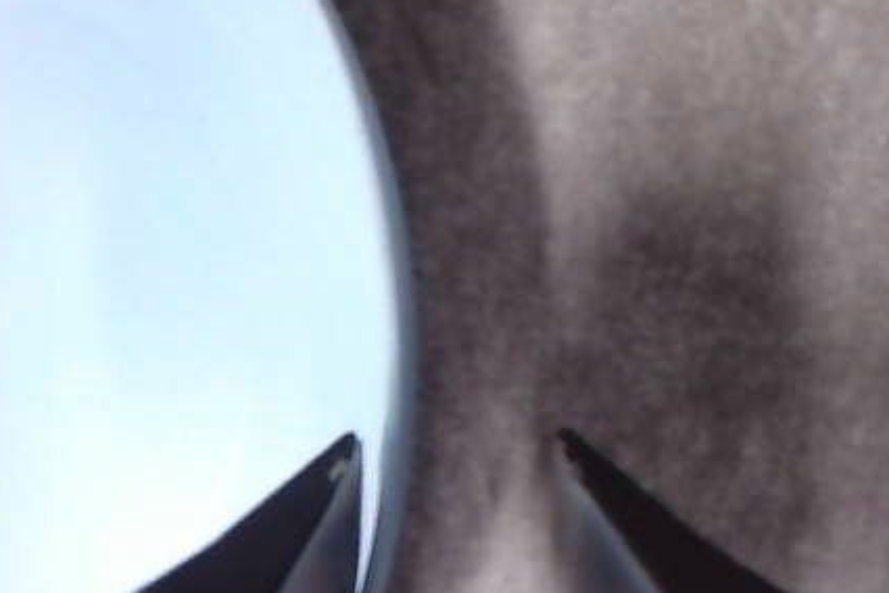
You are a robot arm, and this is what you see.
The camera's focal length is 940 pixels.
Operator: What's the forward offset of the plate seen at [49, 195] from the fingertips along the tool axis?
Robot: Roughly 5.5 cm
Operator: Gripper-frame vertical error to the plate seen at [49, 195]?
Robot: Up 2.2 cm
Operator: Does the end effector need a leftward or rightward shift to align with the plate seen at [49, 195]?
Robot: Left
